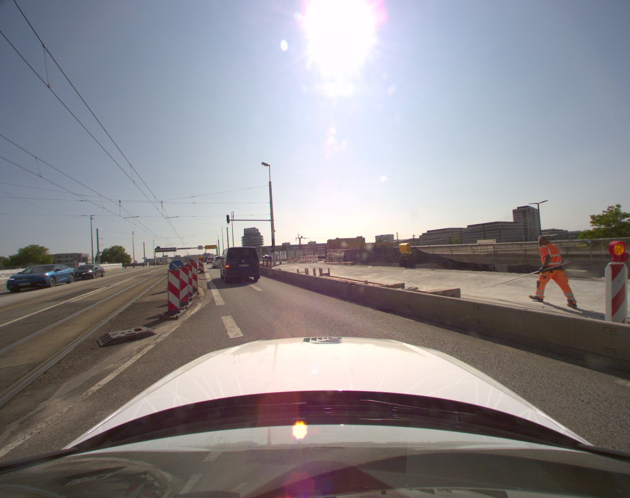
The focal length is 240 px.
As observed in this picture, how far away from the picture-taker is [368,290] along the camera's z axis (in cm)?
669

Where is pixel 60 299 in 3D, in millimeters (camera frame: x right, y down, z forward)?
(-10674, 2129, 9718)

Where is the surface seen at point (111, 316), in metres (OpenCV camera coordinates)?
(-5.53, 1.79, 6.26)

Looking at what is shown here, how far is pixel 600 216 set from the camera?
36663 millimetres

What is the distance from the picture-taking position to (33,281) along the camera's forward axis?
596 inches

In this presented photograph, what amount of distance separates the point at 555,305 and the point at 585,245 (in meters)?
6.18

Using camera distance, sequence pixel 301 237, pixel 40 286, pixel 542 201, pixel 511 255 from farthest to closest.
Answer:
pixel 301 237 > pixel 542 201 > pixel 40 286 > pixel 511 255

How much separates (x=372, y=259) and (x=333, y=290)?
42.3ft

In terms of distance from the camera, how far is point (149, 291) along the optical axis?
421 inches

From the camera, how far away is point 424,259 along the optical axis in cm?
1603

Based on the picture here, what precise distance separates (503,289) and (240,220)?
78.8 ft

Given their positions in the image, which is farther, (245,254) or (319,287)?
(245,254)

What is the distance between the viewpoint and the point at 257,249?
12.8m

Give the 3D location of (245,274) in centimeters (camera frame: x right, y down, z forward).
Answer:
(-381, 137, 1216)

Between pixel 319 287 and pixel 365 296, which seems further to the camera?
pixel 319 287

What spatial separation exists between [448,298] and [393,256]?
1425 centimetres

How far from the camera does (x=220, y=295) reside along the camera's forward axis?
9220 mm

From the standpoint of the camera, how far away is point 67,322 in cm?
598

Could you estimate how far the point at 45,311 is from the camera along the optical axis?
7.46 metres

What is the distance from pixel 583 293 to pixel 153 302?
515 inches

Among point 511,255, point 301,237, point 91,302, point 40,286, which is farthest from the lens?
point 301,237

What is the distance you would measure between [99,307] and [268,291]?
5.41m

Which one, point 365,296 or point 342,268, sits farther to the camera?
point 342,268
